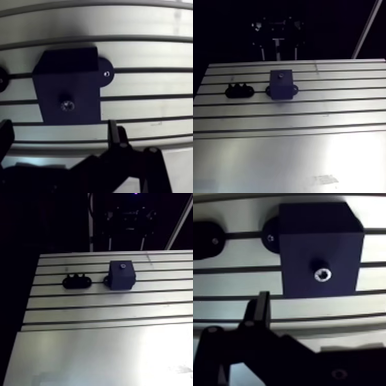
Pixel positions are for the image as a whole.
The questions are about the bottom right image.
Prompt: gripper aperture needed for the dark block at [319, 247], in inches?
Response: 2.9 in.

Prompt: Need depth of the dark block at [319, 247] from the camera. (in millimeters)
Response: 214 mm.

